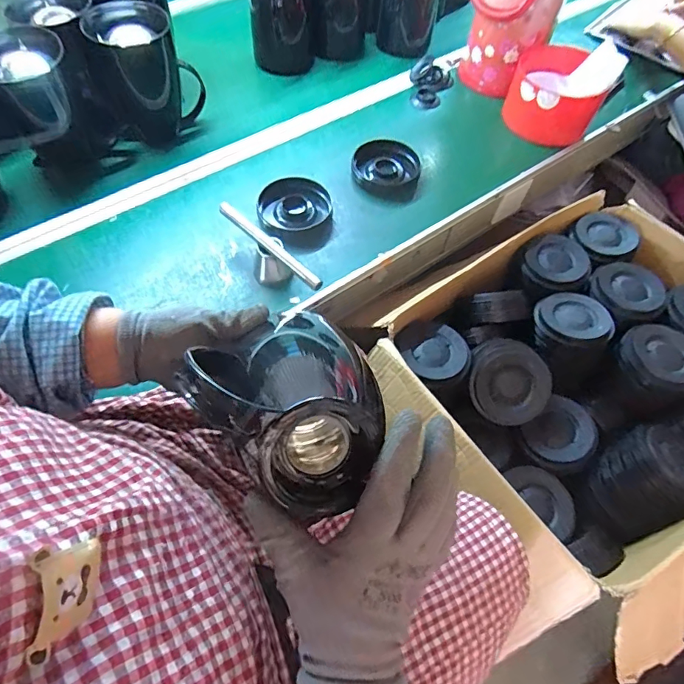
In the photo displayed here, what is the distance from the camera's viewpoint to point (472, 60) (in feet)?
3.14

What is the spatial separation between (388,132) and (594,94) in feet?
1.23

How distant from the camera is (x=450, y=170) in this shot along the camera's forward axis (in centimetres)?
86.0

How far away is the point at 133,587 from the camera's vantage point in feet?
0.76

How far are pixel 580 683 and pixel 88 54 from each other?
150.0cm

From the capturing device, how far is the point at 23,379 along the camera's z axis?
1.147 feet

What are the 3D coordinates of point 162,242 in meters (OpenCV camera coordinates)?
(-0.285, -0.159, 0.721)

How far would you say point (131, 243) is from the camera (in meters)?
0.72

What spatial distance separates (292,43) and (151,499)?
1040 mm

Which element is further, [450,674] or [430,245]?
[430,245]

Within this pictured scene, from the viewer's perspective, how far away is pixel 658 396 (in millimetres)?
738

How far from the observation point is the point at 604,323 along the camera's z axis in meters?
0.74

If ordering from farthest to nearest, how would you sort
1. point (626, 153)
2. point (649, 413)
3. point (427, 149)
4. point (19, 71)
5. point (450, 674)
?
1. point (626, 153)
2. point (427, 149)
3. point (649, 413)
4. point (19, 71)
5. point (450, 674)

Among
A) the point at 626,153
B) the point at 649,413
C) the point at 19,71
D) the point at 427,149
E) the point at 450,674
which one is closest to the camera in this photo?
the point at 450,674

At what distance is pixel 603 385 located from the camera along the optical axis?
778mm

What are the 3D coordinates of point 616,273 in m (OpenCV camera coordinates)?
(0.486, -0.121, 0.805)

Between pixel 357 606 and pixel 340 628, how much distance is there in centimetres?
1.5

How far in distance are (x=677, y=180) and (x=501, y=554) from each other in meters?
1.14

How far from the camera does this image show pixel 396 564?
10.31 inches

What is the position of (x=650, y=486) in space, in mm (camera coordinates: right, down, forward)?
(451, 211, 664)

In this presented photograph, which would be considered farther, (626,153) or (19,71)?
(626,153)

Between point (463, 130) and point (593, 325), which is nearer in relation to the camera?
point (593, 325)

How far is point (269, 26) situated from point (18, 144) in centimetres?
54.5
